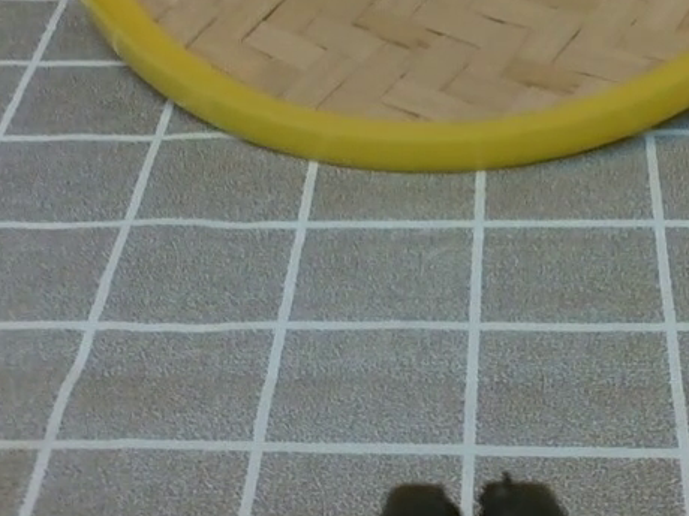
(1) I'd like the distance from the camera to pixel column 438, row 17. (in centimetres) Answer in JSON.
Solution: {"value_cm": 38.0}
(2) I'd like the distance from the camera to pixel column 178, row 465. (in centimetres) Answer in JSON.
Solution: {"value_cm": 28.4}
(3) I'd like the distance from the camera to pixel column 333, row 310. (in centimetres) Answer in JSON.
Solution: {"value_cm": 31.5}
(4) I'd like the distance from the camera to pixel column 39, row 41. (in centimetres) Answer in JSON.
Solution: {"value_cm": 40.9}
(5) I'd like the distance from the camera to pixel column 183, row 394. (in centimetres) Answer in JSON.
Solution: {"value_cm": 29.9}
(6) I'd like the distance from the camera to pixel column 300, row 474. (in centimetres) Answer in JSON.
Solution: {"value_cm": 27.9}
